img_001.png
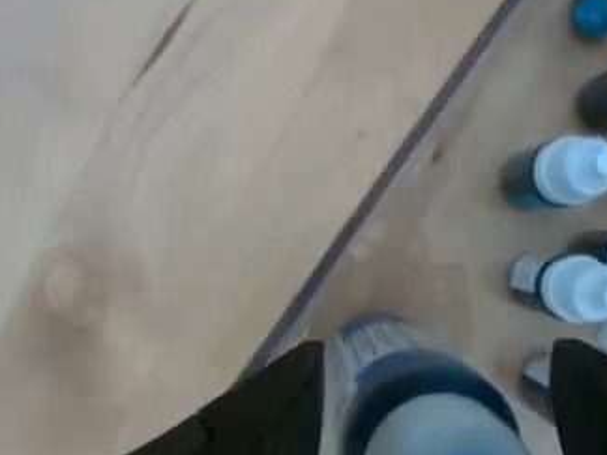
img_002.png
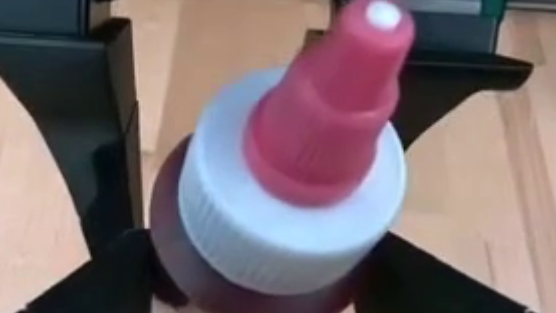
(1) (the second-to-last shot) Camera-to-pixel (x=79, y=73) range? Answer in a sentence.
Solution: From the look of it, pixel (x=79, y=73) is 18.2 centimeters from the camera.
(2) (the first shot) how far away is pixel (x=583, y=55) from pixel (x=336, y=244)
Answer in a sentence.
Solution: A straight line from pixel (x=336, y=244) to pixel (x=583, y=55) would be 10.0 centimeters long.
